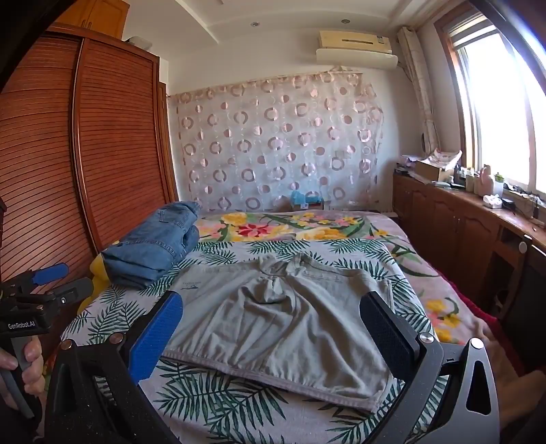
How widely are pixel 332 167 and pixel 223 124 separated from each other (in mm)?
1234

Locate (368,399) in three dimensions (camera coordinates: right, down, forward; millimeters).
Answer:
(90, 151, 143)

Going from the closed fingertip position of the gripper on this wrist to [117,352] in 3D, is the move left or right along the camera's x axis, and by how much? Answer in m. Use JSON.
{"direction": "left", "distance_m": 0.055}

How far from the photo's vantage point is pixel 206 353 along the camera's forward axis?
8.63 inches

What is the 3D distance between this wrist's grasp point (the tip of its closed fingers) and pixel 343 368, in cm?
13.6

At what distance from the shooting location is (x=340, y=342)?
0.22 metres

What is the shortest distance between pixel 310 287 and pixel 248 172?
6.820 ft

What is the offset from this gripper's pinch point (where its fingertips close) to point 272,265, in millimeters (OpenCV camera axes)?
(4, 19, 267)

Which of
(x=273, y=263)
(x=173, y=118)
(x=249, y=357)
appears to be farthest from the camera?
(x=173, y=118)

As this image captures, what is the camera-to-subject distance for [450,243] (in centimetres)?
116.7

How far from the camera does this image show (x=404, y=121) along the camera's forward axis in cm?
179.0

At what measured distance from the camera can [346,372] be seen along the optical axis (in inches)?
7.08

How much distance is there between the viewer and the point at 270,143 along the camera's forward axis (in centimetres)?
210.7

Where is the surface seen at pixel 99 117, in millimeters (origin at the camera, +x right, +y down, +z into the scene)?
(-841, -580, 716)

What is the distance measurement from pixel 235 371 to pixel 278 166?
7.117 ft

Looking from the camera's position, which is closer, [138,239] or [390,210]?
[138,239]

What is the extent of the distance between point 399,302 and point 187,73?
9.123 feet

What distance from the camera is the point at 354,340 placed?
0.710ft

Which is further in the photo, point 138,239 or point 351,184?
point 351,184

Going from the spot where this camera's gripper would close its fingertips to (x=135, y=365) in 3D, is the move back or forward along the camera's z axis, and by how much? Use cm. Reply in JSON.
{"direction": "back", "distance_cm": 7.1}

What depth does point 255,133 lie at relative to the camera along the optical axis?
2.09m

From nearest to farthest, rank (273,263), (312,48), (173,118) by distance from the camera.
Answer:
(273,263), (312,48), (173,118)

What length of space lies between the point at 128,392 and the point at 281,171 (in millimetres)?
2280

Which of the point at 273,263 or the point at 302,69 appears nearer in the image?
the point at 273,263

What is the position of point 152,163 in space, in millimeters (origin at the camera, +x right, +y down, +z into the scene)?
(-763, -465, 1228)

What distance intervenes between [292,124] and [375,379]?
223.0 centimetres

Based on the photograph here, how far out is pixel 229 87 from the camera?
191.6 cm
